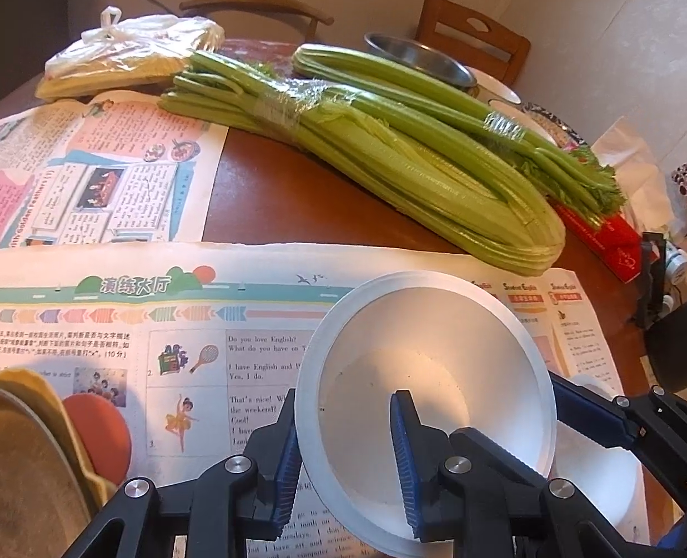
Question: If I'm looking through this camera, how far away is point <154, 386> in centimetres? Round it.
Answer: 15 centimeters

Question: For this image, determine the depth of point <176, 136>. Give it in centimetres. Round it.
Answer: 26 centimeters

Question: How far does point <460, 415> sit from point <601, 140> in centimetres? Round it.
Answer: 38 centimeters

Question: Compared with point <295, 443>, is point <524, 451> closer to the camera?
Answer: No

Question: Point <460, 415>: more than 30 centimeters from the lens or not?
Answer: No

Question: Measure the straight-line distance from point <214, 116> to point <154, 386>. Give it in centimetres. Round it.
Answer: 25 centimeters

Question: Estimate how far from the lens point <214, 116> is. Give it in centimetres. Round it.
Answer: 28 centimeters

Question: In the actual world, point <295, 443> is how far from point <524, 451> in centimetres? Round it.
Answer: 10 centimeters

